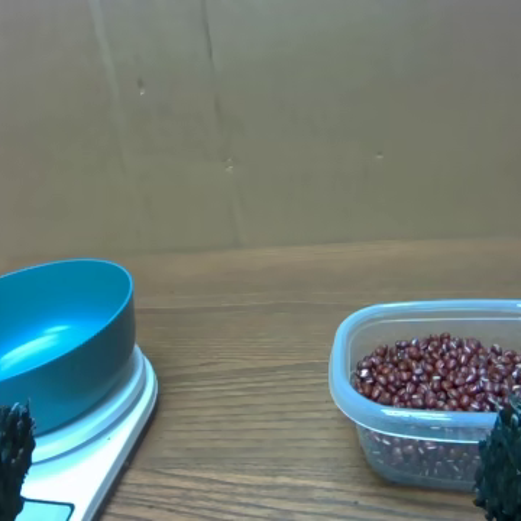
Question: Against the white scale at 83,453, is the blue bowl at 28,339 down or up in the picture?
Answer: up

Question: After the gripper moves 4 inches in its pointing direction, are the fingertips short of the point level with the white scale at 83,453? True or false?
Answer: true

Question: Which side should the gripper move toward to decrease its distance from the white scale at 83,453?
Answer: left

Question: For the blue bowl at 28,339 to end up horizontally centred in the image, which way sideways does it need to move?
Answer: right

